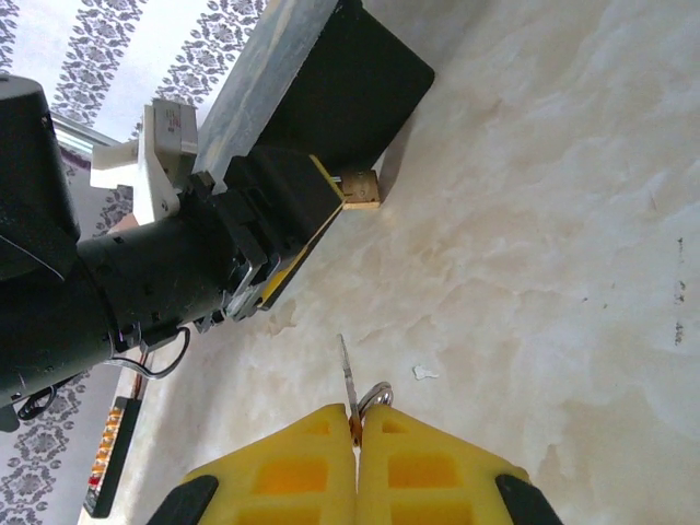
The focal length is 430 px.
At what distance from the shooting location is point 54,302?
6.70 inches

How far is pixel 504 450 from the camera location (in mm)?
176

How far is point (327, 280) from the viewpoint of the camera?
321 millimetres

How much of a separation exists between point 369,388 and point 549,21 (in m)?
0.23

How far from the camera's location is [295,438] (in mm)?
76

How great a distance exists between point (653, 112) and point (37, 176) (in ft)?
0.77

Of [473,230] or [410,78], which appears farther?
[410,78]

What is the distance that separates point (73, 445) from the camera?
71.0 centimetres

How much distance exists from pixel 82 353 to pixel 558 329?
19.9 centimetres

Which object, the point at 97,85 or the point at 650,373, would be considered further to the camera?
the point at 97,85

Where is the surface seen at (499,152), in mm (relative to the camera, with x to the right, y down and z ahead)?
(80, -62, 232)

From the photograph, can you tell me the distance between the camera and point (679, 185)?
158 millimetres

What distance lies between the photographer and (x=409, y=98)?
300 mm

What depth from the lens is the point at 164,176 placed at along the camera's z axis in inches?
9.09

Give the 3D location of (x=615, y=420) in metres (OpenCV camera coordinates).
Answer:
(0.093, 0.054, 0.149)

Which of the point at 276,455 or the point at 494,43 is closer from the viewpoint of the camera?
the point at 276,455

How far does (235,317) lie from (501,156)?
0.18 meters

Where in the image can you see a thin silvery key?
(346,372)
